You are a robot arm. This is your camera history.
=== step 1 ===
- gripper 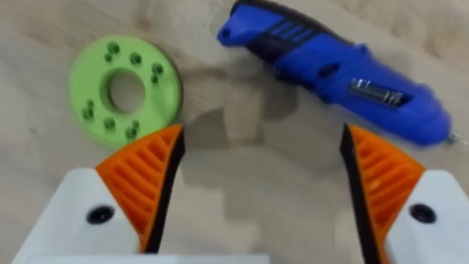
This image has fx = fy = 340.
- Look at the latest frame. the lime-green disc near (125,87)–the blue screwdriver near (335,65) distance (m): 0.170
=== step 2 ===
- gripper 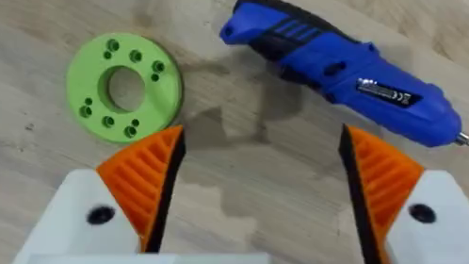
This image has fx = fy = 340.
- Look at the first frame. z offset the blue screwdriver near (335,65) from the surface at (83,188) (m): 0.118
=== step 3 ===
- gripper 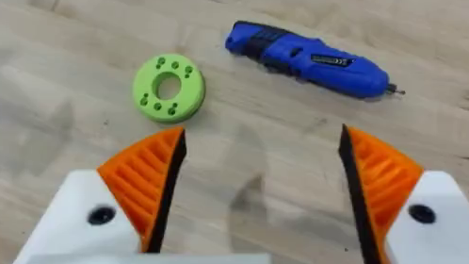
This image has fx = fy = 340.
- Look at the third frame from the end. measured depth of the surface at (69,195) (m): 0.128
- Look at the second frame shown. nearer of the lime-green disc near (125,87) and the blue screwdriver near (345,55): blue screwdriver
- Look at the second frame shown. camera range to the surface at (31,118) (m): 0.295
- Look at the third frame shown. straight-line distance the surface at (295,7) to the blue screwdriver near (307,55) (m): 0.095
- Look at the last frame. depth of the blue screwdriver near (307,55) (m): 0.404
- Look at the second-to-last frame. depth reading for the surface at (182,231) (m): 0.307
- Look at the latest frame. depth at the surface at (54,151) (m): 0.445
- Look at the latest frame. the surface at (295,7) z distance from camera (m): 0.460
